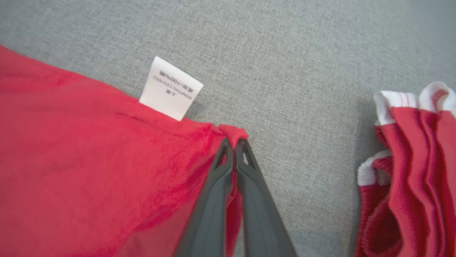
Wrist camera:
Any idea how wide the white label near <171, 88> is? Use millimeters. 26 millimeters
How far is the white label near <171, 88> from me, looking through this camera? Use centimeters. 9.2 centimeters
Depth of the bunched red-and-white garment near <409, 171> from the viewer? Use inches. 3.9 inches
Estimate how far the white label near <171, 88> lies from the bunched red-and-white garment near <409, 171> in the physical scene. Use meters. 0.143 meters
